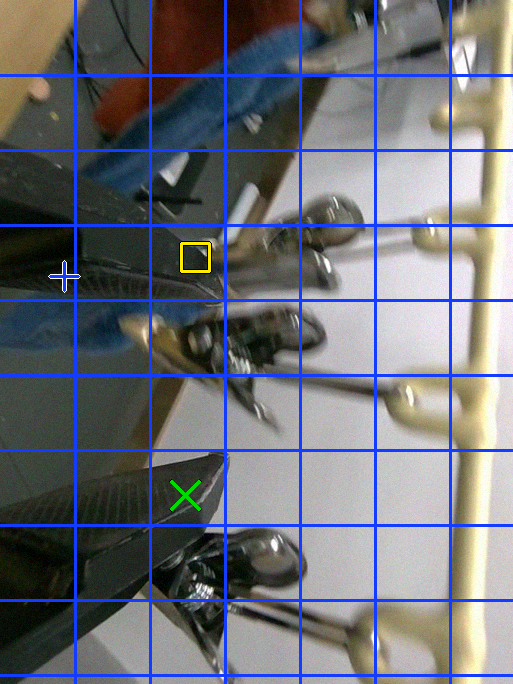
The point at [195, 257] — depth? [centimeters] 8.4cm
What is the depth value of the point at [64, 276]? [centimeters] 6.5cm
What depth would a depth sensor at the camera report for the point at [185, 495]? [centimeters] 8.0cm
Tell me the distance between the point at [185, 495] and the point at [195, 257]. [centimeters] 4.7cm
